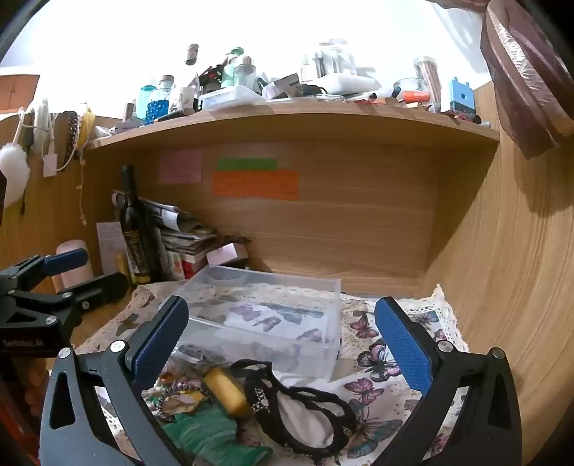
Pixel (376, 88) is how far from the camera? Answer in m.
0.278 m
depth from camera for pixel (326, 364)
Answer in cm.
24.2 cm
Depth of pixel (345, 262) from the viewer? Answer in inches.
19.3 in
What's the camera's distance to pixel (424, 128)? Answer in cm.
22.1 cm
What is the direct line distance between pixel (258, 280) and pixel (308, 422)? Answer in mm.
287 mm
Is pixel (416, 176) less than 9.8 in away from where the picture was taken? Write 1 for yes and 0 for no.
0
